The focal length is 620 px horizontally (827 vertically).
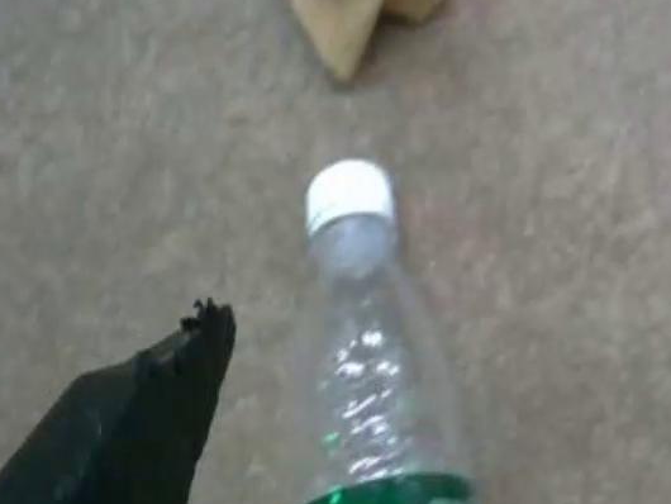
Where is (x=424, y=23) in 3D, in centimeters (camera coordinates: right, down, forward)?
(4.1, -7.6, 27.8)

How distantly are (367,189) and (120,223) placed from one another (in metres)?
0.10

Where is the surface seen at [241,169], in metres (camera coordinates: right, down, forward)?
(-0.036, -0.024, 0.259)

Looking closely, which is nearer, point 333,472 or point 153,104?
point 333,472

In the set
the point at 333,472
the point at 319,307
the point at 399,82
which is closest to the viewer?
the point at 333,472

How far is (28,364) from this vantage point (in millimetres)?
237

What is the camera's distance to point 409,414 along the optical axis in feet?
0.60

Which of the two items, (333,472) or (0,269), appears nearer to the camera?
(333,472)

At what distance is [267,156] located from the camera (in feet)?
0.85

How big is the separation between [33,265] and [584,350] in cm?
20.9

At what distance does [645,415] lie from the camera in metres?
0.21

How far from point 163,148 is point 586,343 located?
0.18m

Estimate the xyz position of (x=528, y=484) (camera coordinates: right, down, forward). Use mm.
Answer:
(70, 63, 211)

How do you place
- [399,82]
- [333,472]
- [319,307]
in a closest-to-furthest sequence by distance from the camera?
[333,472] → [319,307] → [399,82]

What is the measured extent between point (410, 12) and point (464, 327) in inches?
4.24

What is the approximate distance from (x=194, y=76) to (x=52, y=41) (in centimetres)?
5.9

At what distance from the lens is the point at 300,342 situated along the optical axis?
218 mm

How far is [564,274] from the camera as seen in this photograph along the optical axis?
236mm

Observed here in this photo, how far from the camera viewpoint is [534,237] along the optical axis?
9.52 inches

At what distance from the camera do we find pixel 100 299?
0.24 metres

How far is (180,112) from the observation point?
26.9cm

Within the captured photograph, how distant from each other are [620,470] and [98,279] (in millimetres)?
202

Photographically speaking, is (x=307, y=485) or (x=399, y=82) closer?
(x=307, y=485)
